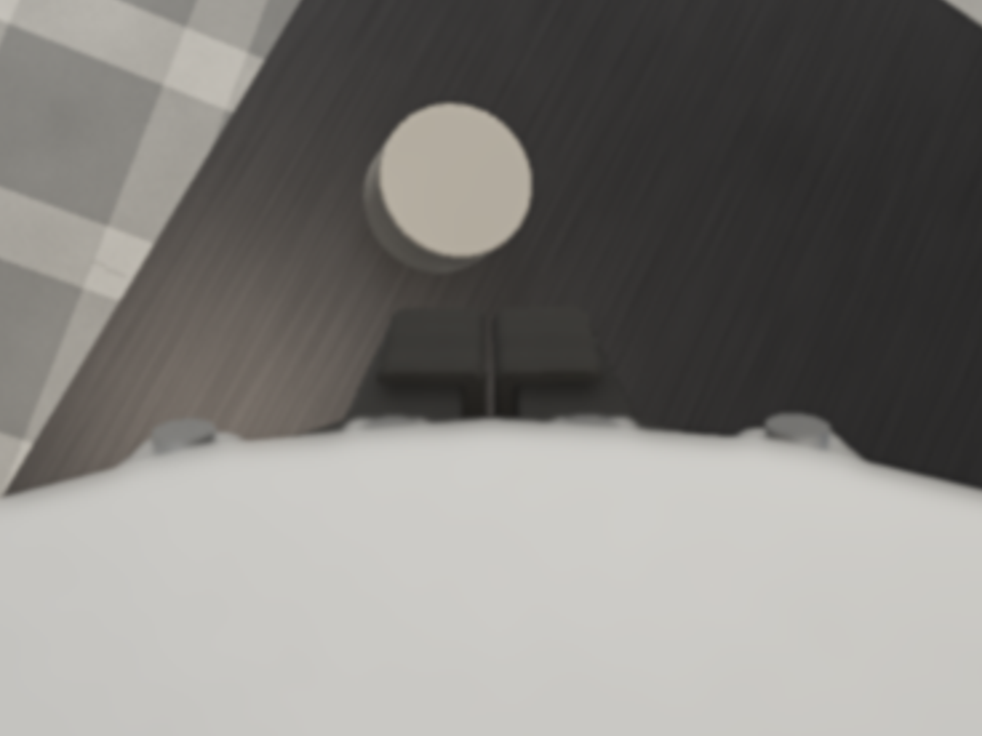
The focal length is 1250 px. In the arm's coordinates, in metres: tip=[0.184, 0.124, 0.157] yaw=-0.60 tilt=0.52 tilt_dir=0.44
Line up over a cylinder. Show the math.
Cylinder: at (446, 188)
Spot straight below the gripper: (295, 462)
Error right in the picture ≈ 0.029 m
Error up in the picture ≈ 0.060 m
Picture right, in the arm's axes = (cos(yaw), sin(yaw)) = (cos(-0.60), sin(-0.60)) = (0.825, -0.565)
Picture up, in the arm's axes = (-sin(yaw), cos(yaw)) = (0.565, 0.825)
Move = error right × picture right + error up × picture up = 0.029 × (0.825, -0.565) + 0.060 × (0.565, 0.825) = (0.058, 0.033) m
Goal = tip + move = (0.184, 0.124) + (0.058, 0.033) = (0.242, 0.157) m
Length of the move = √(0.058² + 0.033²) = 0.067 m
Lined up before moving (within 0.02 m)? 0.067 ≥ 0.02, so no
